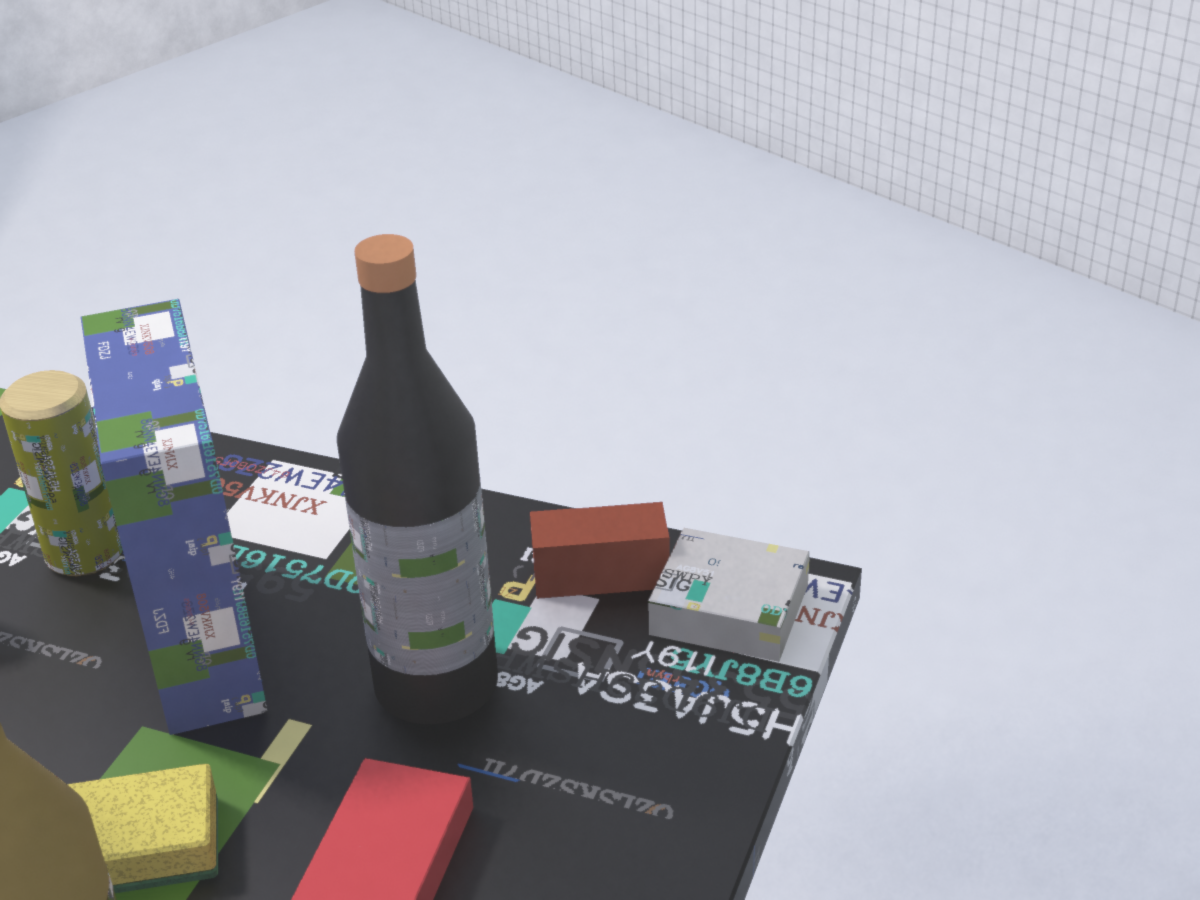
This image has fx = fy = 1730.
Can u tell how long the block at pixel (599, 549) is 8.6 cm
I'm about to grab the bottle at pixel (414, 507). How wide is it? 7.3 cm
Is the breadth of the block at pixel (599, 549) smaller than 9.5 cm? yes
how wide would u say the box at pixel (729, 594) is 8.9 cm
which one closer to camera, the can or the bottle at pixel (414, 507)? the bottle
